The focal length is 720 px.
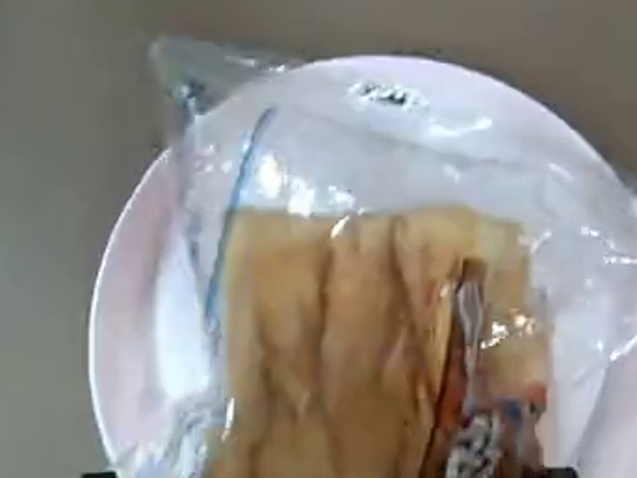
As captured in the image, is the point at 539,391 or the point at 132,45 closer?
the point at 539,391

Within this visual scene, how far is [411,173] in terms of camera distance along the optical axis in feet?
0.788

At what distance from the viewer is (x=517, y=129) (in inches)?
8.91

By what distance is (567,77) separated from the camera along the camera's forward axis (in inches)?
9.36

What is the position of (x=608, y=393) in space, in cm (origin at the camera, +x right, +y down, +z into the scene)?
(9.2, 4.9, 22.2)

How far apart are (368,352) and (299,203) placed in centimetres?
8.8

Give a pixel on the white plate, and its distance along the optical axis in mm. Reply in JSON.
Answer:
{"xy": [142, 315], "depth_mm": 249}

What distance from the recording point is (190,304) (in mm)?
249

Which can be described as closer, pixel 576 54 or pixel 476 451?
pixel 476 451

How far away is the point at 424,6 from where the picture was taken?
245 mm

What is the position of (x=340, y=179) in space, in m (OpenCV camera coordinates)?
(0.008, -0.020, 0.244)

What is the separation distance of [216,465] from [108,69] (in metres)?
0.152

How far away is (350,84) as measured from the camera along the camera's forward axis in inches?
9.33

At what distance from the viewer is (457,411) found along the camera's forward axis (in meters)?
0.161

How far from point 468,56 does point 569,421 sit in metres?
0.126

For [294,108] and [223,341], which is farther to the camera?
[294,108]

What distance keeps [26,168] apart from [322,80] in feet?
0.363

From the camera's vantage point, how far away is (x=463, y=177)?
0.773 feet
